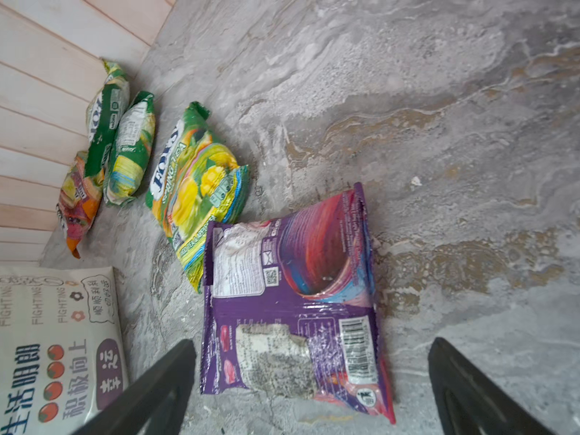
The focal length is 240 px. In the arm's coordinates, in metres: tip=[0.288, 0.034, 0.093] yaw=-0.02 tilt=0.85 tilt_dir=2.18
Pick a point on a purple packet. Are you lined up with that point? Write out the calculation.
Purple packet: at (293, 340)
Spot straight below the gripper: (364, 321)
Error right in the image ≈ -0.045 m
Error up in the image ≈ -0.014 m
Image right, in the arm's axes = (cos(yaw), sin(yaw)) = (cos(-0.02), sin(-0.02)) = (1.000, -0.020)
Image up, in the arm's axes = (-sin(yaw), cos(yaw)) = (0.020, 1.000)
Move = error right × image right + error up × image up = -0.045 × (1.000, -0.020) + (-0.014) × (0.020, 1.000) = (-0.045, -0.013) m
New position = tip + move = (0.288, 0.034) + (-0.045, -0.013) = (0.243, 0.021) m
Distance to move = √((-0.045)² + (-0.013)²) = 0.047 m
Lined up (within 0.02 m)? 0.047 ≥ 0.02, so no
